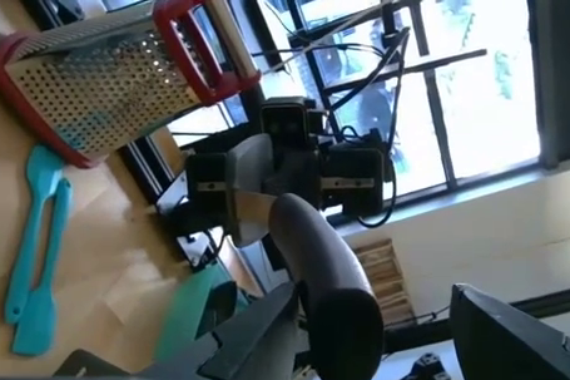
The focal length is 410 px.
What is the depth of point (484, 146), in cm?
360.1
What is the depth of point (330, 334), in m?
0.10
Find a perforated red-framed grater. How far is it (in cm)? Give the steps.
Position in the image: (100, 82)
Edges: (19, 116), (197, 27)
Apparent span = sqrt((197 - 19)^2 + (116 - 27)^2) = 199 px
Real span ≈ 21.9 cm
Depth = focal length * real span / apparent span = 410 * 21.9 / 199 = 45.1 cm
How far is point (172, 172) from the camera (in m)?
0.71
